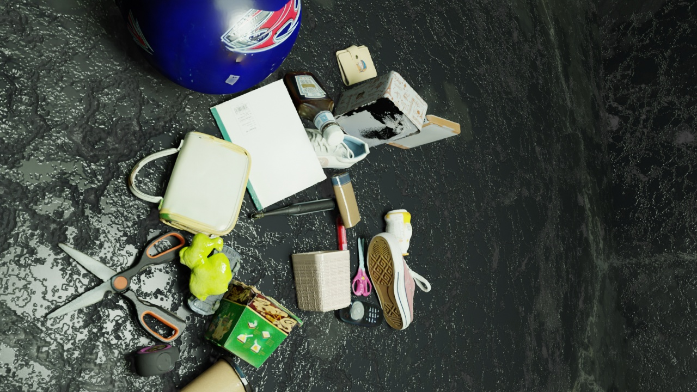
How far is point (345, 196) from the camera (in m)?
1.067
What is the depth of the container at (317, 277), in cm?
98.2
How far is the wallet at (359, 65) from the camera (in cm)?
120.1
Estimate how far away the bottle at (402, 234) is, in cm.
118.9
